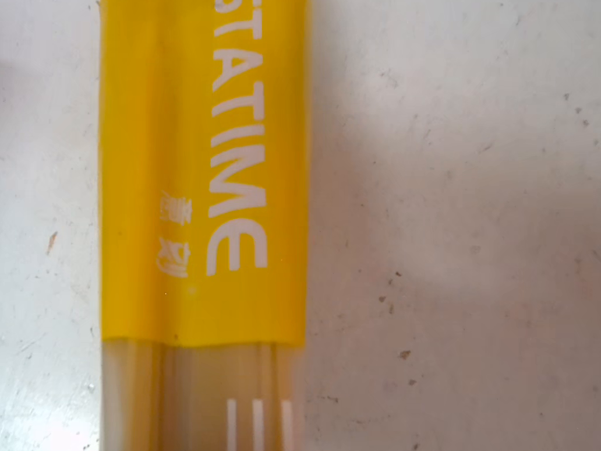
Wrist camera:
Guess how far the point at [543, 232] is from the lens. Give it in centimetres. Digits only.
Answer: 17.0
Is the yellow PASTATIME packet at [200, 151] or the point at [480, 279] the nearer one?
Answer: yellow PASTATIME packet at [200, 151]
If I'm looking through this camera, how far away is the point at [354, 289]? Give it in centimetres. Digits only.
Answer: 15.8
